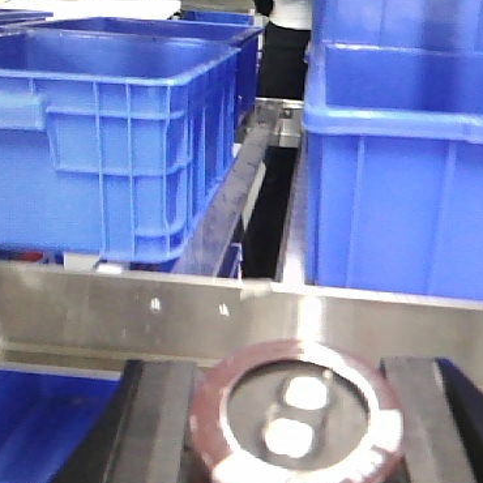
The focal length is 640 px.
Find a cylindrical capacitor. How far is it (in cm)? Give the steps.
Location: (296, 424)
Endpoints: (193, 452), (401, 452)
Apparent size = 401 - 193 = 208 px
Physical size: about 2.7 cm
Depth = focal length * physical size / apparent size = 640 * 2.7 / 208 = 8.3 cm
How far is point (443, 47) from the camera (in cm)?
87.7
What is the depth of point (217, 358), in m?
0.51
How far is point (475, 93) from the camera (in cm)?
86.7
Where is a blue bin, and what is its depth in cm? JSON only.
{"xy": [30, 140], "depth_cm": 52.3}
